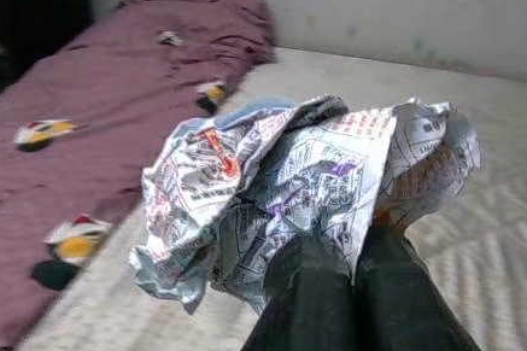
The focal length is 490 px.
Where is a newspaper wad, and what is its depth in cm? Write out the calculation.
Position in the image: (264, 173)
Edges: (147, 236), (478, 146)
Size in pixels = sqrt((478 - 147)^2 + (236 - 146)^2) = 343 px
Actual size: about 8.2 cm
Distance = focal length * actual size / size in pixels = 490 * 8.2 / 343 = 11.7 cm
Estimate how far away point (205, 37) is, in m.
1.198
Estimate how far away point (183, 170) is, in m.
0.116
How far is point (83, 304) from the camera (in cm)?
57.9
